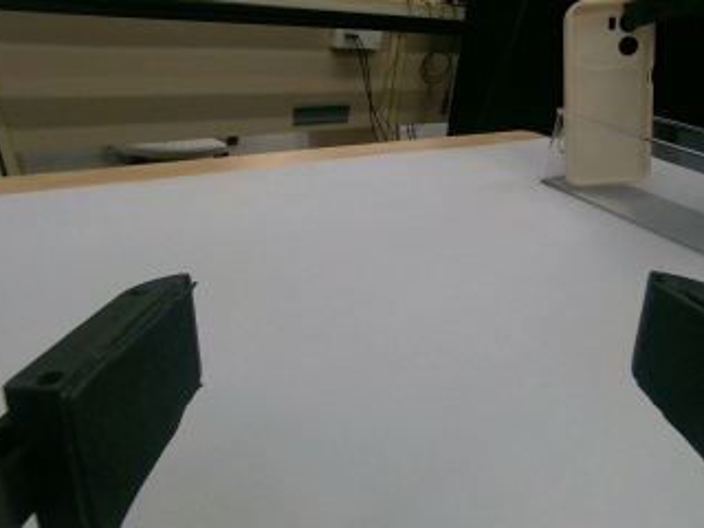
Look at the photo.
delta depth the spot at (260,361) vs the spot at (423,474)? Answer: 0.046 metres.
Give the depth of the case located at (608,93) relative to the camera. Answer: 0.471 metres.
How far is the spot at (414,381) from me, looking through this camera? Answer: 0.221 metres.
